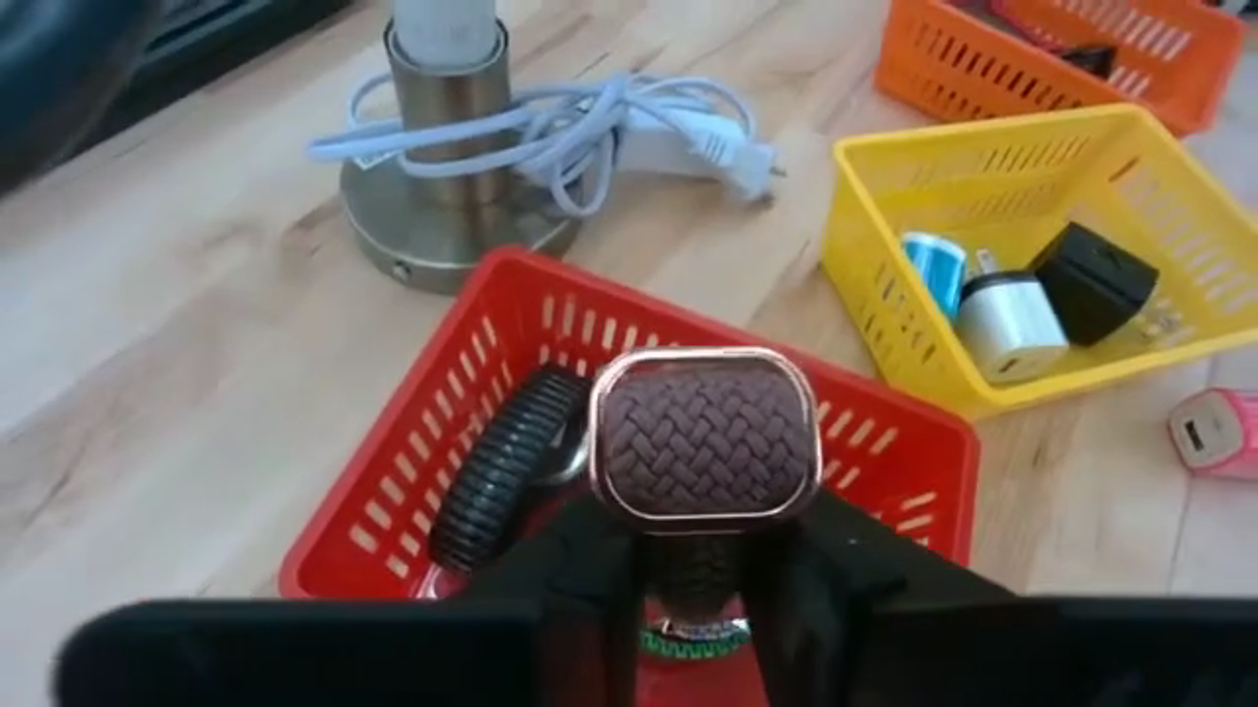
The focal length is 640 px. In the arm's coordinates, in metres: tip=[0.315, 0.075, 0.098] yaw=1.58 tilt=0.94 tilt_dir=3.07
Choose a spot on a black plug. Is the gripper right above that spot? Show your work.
Black plug: at (1097, 275)
Where the gripper would land: (692, 470)
Gap right in the image: about 0.179 m
Gap up in the image: about 0.120 m
Image right, in the arm's axes = (cos(yaw), sin(yaw)) = (cos(1.58), sin(1.58)) = (-0.009, 1.000)
Image up, in the arm's axes = (-sin(yaw), cos(yaw)) = (-1.000, -0.009)
Move = gap right * image right + gap up * image up = 0.179 * (-0.009, 1.000) + 0.120 * (-1.000, -0.009) = (-0.122, 0.178) m
Goal = tip + move = (0.315, 0.075) + (-0.122, 0.178) = (0.193, 0.253) m
Distance to move = sqrt((-0.122)^2 + 0.178^2) = 0.216 m
Lined up (within 0.02 m)? 0.216 >= 0.02, so no
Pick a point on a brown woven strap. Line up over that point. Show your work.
Brown woven strap: at (702, 436)
Where the gripper would land: (692, 470)
Gap right in the image: about -0.007 m
Gap up in the image: about -0.013 m (measured in the arm's xy plane; from this camera angle, the point appears above the landing spot)
Image right, in the arm's axes = (cos(yaw), sin(yaw)) = (cos(1.58), sin(1.58)) = (-0.009, 1.000)
Image up, in the arm's axes = (-sin(yaw), cos(yaw)) = (-1.000, -0.009)
Move = gap right * image right + gap up * image up = -0.007 * (-0.009, 1.000) + (-0.013) * (-1.000, -0.009) = (0.013, -0.007) m
Goal = tip + move = (0.315, 0.075) + (0.013, -0.007) = (0.328, 0.068) m
Distance to move = sqrt(0.013^2 + (-0.007)^2) = 0.015 m
Lined up before the move (within 0.02 m)? 0.015 < 0.02, so yes
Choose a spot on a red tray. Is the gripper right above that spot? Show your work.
Red tray: at (394, 515)
Where the gripper would land: (692, 470)
Gap right in the image: about -0.069 m
Gap up in the image: about 0.016 m (measured in the arm's xy plane; from this camera angle, the point appears below the landing spot)
Image right, in the arm's axes = (cos(yaw), sin(yaw)) = (cos(1.58), sin(1.58)) = (-0.009, 1.000)
Image up, in the arm's axes = (-sin(yaw), cos(yaw)) = (-1.000, -0.009)
Move = gap right * image right + gap up * image up = -0.069 * (-0.009, 1.000) + 0.016 * (-1.000, -0.009) = (-0.015, -0.069) m
Goal = tip + move = (0.315, 0.075) + (-0.015, -0.069) = (0.300, 0.006) m
Distance to move = sqrt((-0.015)^2 + (-0.069)^2) = 0.071 m
Lined up (within 0.02 m)? 0.071 >= 0.02, so no
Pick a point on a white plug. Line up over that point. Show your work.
White plug: at (1013, 323)
Where the gripper would land: (692, 470)
Gap right in the image: about 0.139 m
Gap up in the image: about 0.098 m
Image right, in the arm's axes = (cos(yaw), sin(yaw)) = (cos(1.58), sin(1.58)) = (-0.009, 1.000)
Image up, in the arm's axes = (-sin(yaw), cos(yaw)) = (-1.000, -0.009)
Move = gap right * image right + gap up * image up = 0.139 * (-0.009, 1.000) + 0.098 * (-1.000, -0.009) = (-0.099, 0.138) m
Goal = tip + move = (0.315, 0.075) + (-0.099, 0.138) = (0.216, 0.213) m
Distance to move = sqrt((-0.099)^2 + 0.138^2) = 0.170 m
Lined up before the move (within 0.02 m)? 0.170 >= 0.02, so no
